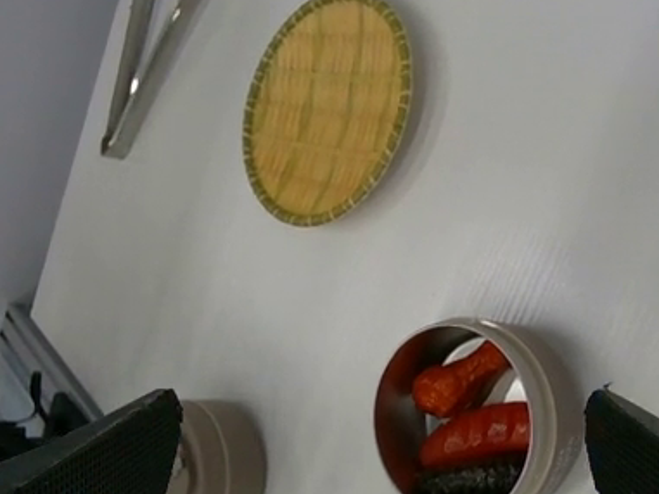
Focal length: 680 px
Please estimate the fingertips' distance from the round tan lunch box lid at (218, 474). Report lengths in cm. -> Approximately 40.1 cm
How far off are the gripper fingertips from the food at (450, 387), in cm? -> Approximately 25.1 cm
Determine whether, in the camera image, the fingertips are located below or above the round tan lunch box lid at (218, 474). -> Above
